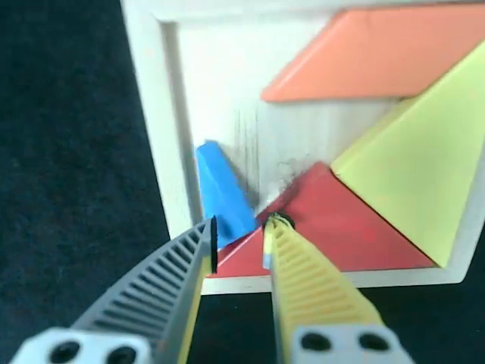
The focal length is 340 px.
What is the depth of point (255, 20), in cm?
10.1
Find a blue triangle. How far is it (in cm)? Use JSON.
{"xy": [224, 201], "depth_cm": 12.0}
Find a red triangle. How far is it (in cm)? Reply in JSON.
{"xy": [359, 242], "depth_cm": 13.5}
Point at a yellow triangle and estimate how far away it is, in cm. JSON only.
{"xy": [411, 168], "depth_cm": 11.9}
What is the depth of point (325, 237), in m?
0.135
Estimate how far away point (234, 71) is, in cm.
10.9
